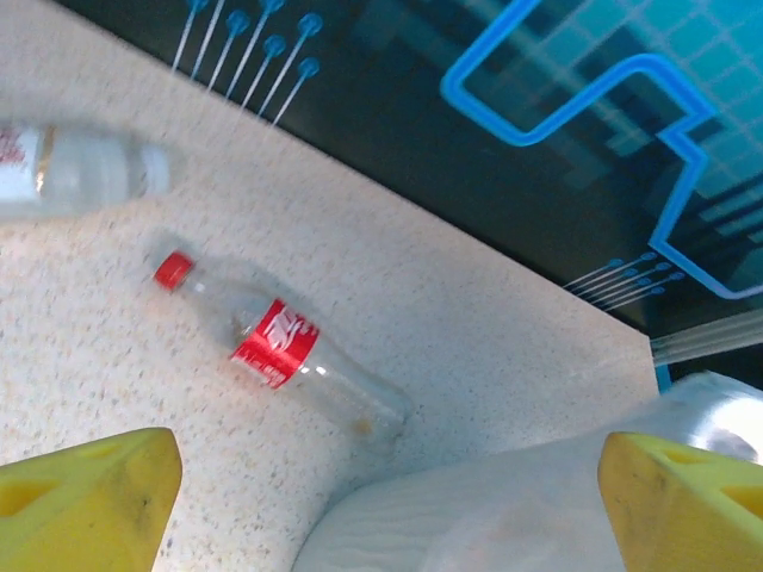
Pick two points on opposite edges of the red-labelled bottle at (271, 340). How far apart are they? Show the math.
Physical span ≈ 24.8 cm
Endpoints: (162, 263), (401, 433)
Span in pixels = √((401 − 162)² + (433 − 263)²) = 293 px
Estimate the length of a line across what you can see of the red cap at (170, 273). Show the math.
Physical span ≈ 2.9 cm
Endpoints: (161, 285), (186, 255)
Span in pixels = √((186 − 161)² + (285 − 255)²) = 39 px
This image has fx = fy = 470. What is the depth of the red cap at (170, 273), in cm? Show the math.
Depth = focal length × physical span ÷ span in pixels = 470 × 2.9 ÷ 39 = 34.9 cm
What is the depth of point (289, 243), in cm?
46.5
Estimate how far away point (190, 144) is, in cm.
44.2
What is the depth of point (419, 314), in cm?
53.0
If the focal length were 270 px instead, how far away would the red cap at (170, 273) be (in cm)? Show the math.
Depth = focal length × physical span ÷ span in pixels = 270 × 2.9 ÷ 39 = 20.1 cm
